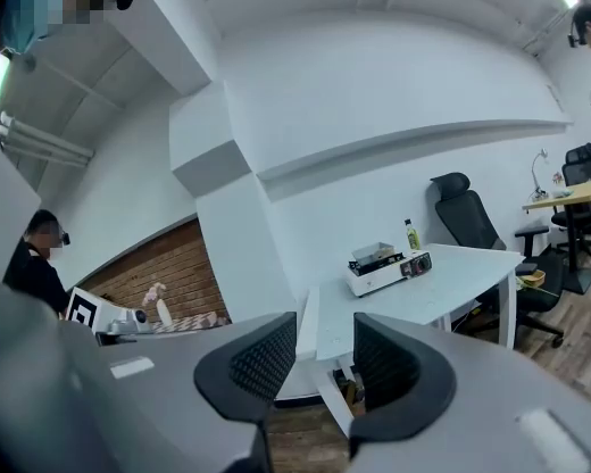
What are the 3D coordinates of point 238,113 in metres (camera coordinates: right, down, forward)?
(-0.382, -0.763, 0.932)

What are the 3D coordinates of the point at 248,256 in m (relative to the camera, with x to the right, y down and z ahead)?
(-0.255, 0.107, 0.926)

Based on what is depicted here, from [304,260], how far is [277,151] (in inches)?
26.28

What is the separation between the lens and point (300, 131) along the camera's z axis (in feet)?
2.981

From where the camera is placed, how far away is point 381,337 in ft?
0.234

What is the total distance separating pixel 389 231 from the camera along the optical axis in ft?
3.206

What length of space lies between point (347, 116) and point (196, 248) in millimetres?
1355

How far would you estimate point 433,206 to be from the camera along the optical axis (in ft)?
3.018

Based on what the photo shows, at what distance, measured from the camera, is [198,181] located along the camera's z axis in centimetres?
91.8

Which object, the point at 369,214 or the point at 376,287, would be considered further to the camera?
the point at 369,214

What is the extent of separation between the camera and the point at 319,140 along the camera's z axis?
89.1 centimetres

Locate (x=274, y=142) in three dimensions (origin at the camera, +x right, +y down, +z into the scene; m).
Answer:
(-0.134, -0.542, 0.931)

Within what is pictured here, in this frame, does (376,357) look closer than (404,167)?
Yes

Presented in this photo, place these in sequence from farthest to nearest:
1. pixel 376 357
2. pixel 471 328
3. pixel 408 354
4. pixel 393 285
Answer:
1. pixel 471 328
2. pixel 393 285
3. pixel 376 357
4. pixel 408 354

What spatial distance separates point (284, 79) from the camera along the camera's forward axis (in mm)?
928

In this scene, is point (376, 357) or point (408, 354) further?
point (376, 357)

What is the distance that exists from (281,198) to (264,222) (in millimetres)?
255

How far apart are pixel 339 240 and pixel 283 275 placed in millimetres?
401

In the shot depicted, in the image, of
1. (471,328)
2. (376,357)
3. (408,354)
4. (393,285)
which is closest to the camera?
(408,354)

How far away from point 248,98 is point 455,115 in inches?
57.37

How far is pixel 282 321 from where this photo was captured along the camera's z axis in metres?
0.099

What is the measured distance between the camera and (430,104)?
0.772 metres

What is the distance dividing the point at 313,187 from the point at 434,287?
2.810 feet
